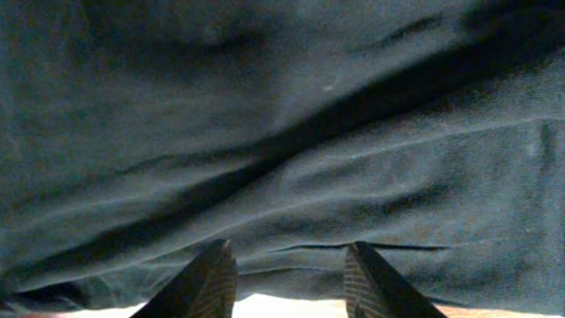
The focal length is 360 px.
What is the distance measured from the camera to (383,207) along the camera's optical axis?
0.506 feet

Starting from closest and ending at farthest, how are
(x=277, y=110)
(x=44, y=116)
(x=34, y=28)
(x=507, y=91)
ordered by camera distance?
(x=507, y=91)
(x=277, y=110)
(x=34, y=28)
(x=44, y=116)

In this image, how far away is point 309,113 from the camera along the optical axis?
146mm

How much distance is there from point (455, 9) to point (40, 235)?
10.72 inches

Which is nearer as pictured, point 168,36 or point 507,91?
point 507,91

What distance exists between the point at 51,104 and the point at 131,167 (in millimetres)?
53

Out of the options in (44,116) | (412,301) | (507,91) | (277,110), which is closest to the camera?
(412,301)

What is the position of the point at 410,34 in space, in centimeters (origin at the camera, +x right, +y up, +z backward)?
(4.4, 4.3, -12.1)

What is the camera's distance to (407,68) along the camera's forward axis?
0.414 feet

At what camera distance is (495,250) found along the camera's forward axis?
0.482 feet

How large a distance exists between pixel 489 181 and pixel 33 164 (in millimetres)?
239

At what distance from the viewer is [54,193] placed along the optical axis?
218 mm

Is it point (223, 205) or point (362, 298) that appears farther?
point (223, 205)

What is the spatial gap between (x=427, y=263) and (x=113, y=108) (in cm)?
16.4

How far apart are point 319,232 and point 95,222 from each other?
0.459ft

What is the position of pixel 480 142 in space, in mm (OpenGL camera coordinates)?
(72, 6, -129)

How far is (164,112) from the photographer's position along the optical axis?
0.17 metres

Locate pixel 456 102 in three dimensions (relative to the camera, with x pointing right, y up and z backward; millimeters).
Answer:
(59, 19, -120)

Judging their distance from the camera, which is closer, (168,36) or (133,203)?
(168,36)

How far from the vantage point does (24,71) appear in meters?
0.18

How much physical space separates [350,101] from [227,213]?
3.22 inches

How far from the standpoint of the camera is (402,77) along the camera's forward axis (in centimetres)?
12.8

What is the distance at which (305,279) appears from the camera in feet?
0.61
